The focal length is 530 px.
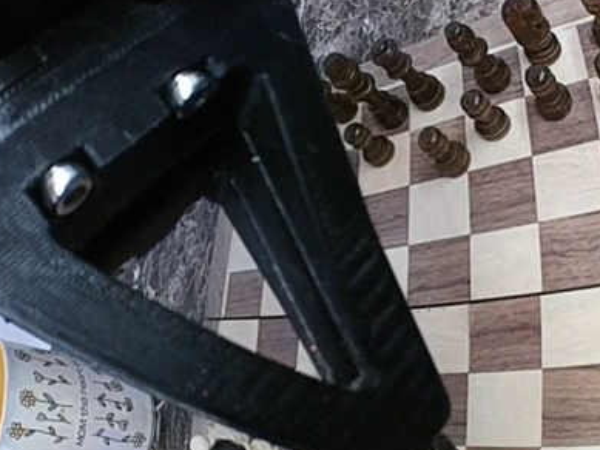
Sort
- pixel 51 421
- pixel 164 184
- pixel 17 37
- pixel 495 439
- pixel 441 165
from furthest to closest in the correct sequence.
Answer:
pixel 51 421 > pixel 441 165 > pixel 495 439 > pixel 164 184 > pixel 17 37

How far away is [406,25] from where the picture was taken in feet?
1.028

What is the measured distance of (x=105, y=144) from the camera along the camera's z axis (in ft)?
0.213

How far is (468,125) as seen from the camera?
23.2cm

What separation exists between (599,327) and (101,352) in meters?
0.169

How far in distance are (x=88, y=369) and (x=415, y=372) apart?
12.59 inches

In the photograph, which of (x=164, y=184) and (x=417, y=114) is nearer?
(x=164, y=184)

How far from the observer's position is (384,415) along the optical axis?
0.078 m

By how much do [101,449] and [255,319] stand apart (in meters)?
0.156

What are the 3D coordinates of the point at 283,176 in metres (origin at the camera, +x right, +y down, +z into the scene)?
(-0.003, -0.007, 0.081)

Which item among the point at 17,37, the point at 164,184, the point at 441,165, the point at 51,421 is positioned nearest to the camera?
the point at 17,37

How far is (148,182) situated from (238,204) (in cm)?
2.3

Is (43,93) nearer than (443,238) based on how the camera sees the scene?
Yes

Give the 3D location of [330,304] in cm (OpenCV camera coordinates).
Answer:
(0.5, 1.2, 8.1)

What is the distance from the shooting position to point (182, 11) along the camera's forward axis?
0.236ft

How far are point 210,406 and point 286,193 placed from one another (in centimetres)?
3.4

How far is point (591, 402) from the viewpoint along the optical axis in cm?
16.1

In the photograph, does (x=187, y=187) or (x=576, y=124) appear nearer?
(x=187, y=187)

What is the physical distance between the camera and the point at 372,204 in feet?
0.846

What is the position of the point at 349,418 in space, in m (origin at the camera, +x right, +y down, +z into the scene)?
(0.007, 0.029, 0.076)

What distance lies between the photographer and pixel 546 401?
0.172 m

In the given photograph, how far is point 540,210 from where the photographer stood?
196 mm

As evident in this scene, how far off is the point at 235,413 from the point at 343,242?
3.0cm
